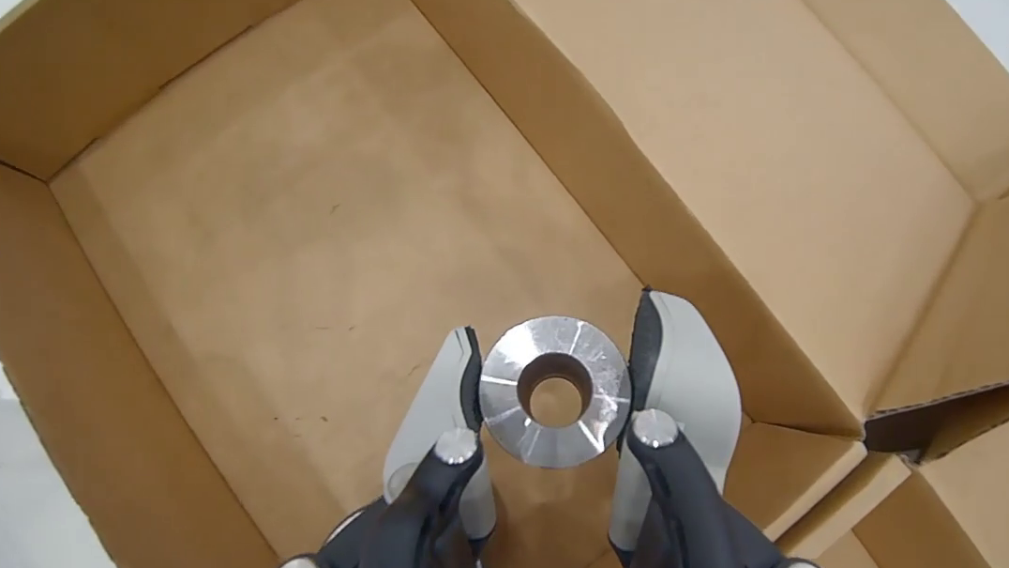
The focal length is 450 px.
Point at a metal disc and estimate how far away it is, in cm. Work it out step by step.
Position in the image: (537, 349)
Edge pixels: (555, 316), (555, 468)
Apparent size = 468 - 316 = 152 px
Physical size ~ 3.7 cm
Distance = focal length * physical size / apparent size = 450 * 3.7 / 152 = 11.0 cm
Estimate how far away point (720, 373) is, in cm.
10.0
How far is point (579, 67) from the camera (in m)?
0.150
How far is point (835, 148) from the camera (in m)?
0.200
